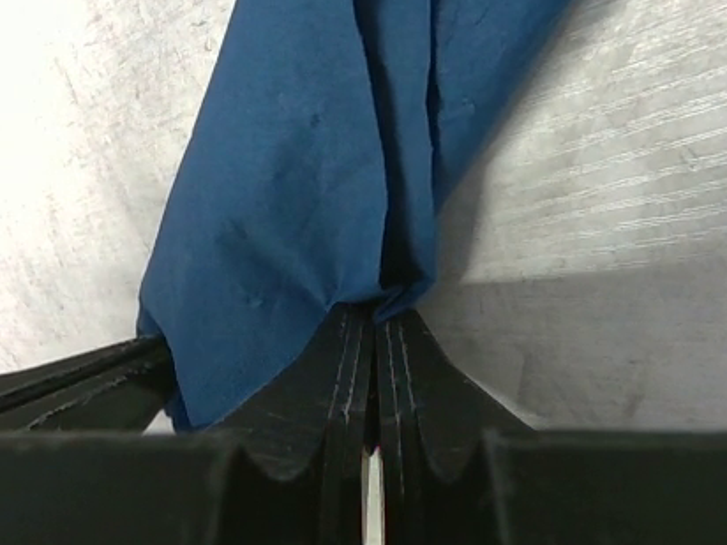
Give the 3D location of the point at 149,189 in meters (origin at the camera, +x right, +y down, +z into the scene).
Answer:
(-0.062, -0.024, 0.201)

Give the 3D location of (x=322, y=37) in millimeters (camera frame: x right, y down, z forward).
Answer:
(-8, -43, 125)

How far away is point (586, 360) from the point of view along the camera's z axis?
0.411ft

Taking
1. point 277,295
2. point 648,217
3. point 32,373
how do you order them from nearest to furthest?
point 648,217, point 277,295, point 32,373

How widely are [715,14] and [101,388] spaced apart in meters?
0.168

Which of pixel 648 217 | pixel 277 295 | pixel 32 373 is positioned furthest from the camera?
pixel 32 373

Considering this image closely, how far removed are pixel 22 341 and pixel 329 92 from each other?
0.258 metres

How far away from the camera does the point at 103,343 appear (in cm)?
26.6

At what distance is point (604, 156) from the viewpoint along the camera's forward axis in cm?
10.8

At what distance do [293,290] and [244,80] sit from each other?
0.159 ft

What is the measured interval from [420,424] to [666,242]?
5.2 centimetres

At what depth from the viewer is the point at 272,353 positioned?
0.573 feet

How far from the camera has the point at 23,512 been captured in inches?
1.26

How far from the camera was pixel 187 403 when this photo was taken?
0.204m

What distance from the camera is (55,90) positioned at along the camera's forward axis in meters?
0.215

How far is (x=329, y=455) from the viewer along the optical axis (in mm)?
72

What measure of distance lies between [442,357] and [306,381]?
0.074 ft

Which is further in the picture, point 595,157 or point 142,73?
point 142,73

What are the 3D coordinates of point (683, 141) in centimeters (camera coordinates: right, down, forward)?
(4.7, -1.9, 9.9)

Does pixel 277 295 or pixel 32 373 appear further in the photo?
pixel 32 373

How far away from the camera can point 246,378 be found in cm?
18.6

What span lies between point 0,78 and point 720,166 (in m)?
0.232

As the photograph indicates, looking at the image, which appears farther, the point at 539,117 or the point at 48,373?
the point at 48,373
